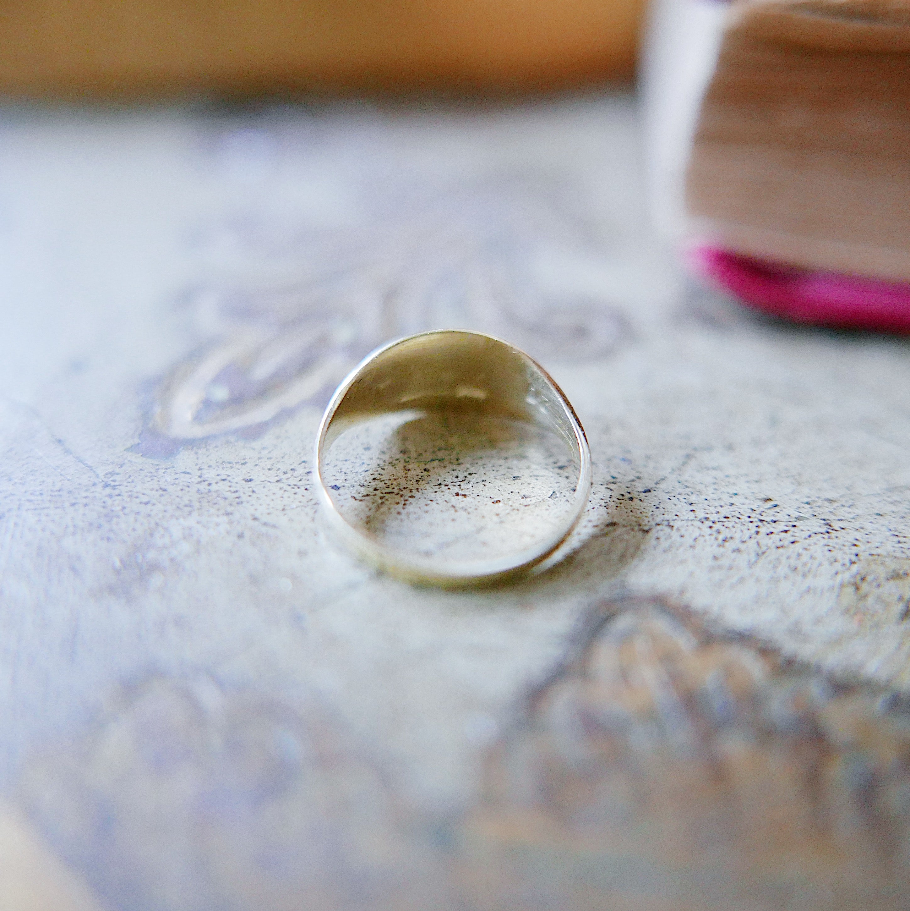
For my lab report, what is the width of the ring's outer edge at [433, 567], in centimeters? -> 1.9 centimetres
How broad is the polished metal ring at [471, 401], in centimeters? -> 2.1 centimetres
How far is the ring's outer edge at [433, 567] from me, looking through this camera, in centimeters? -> 7.8 centimetres
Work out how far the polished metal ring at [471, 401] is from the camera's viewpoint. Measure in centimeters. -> 9.5 centimetres
